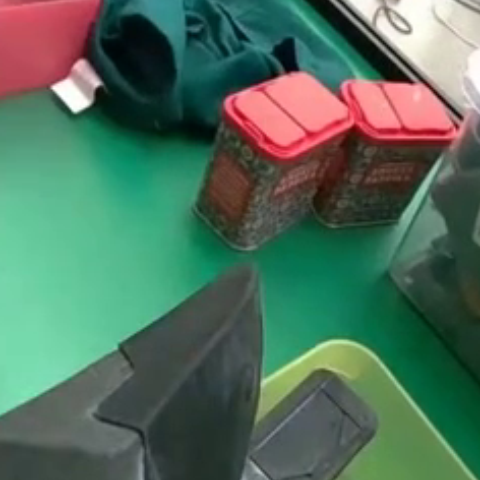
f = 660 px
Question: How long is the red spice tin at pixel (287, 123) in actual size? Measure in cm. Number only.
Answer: 10.2

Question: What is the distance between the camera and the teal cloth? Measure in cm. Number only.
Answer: 44.6

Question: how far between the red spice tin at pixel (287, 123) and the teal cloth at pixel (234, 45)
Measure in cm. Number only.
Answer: 13.2

